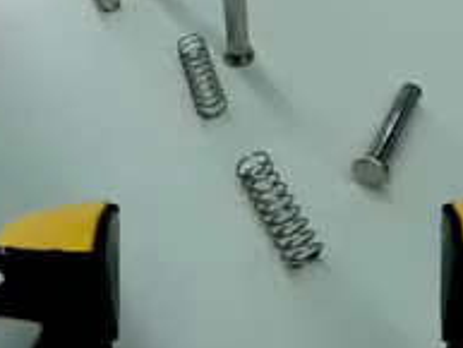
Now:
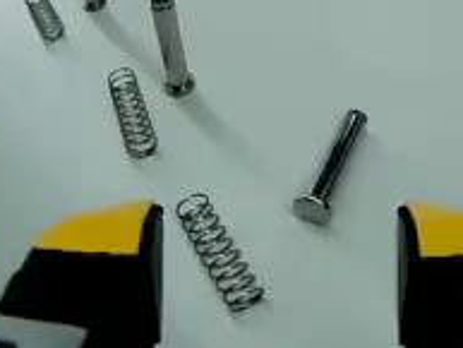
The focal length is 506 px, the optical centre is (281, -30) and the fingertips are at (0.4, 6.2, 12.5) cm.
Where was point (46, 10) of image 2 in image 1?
out of view
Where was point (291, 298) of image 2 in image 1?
[346, 259]
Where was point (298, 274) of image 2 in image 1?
[355, 235]
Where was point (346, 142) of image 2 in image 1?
[402, 113]
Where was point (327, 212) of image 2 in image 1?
[385, 175]
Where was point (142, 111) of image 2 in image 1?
[212, 76]
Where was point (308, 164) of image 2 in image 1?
[366, 131]
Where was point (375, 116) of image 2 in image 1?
[426, 90]
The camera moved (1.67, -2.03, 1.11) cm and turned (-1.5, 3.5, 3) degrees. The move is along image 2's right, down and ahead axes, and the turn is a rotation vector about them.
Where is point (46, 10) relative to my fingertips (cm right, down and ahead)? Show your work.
In image 1: out of view, so can't triangulate
Depth: about 30.6 cm
Right of the camera: about -15.4 cm
Down from the camera: about 2.6 cm
From the fingertips = (right, down, depth) - fingertips = (-15.4, 2.6, 30.6) - (0.4, 6.2, 12.5) = (-15.8, -3.6, 18.1) cm
Would the fingertips close on that exact spot? no
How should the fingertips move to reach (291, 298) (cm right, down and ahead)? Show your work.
In image 1: (346, 259)
Lens distortion: too large to triangulate
Depth: about 16.3 cm
Right of the camera: about 0.4 cm
Down from the camera: about 12.4 cm
From the fingertips = (right, down, depth) - fingertips = (0.4, 12.4, 16.3) - (0.4, 6.2, 12.5) = (0.0, 6.2, 3.8) cm
Would the fingertips close on that exact spot? no
